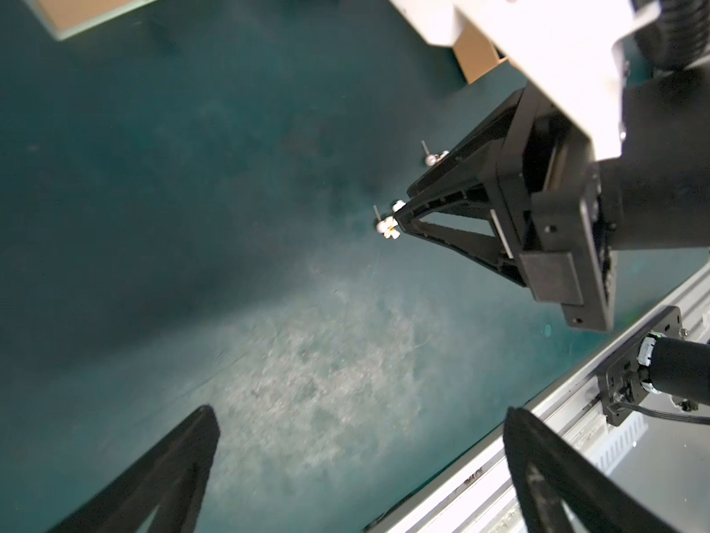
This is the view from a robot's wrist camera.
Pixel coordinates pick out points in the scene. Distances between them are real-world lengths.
Between the spot at [387, 108] and the spot at [375, 329], the distance is 15.0 centimeters.
Seen from the camera, the spot at [113, 397] lies at a depth of 15.3 centimeters.
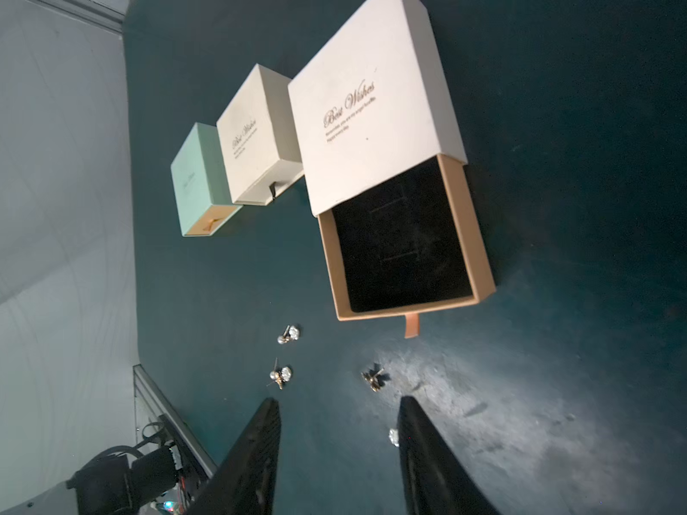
Between the spot at [269, 135] and the spot at [660, 193], the distance is 22.1 centimeters.
Seen from the camera, the spot at [624, 78] lies at a depth of 12.8 centimeters.
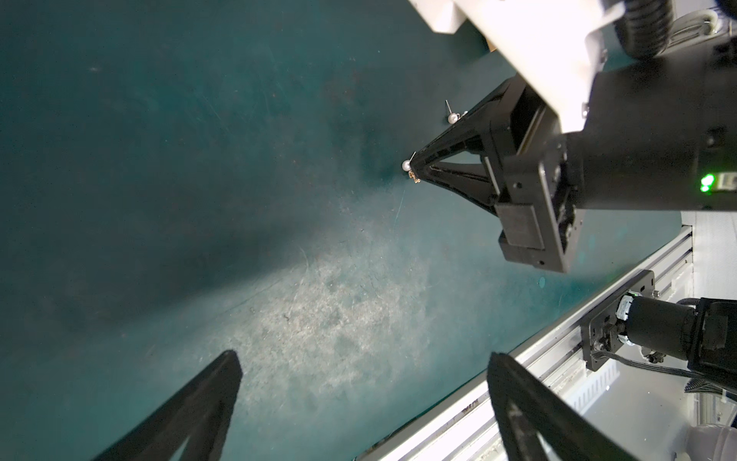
Between the spot at [297, 296] and the spot at [88, 95], the distance is 14.2 centimeters.
Seen from the camera, the spot at [297, 296] lies at a depth of 17.0 centimeters.
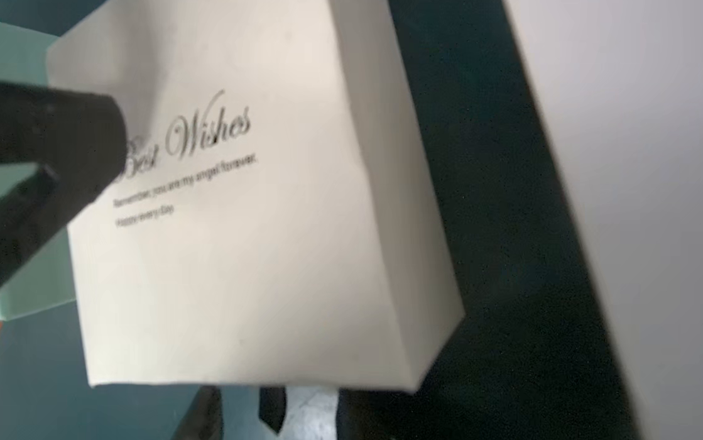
Between the spot at [218, 93] and the spot at [468, 39], the distance is 5.5 centimeters.
Seen from the camera, the spot at [218, 93] lies at a depth of 7.5 centimeters.
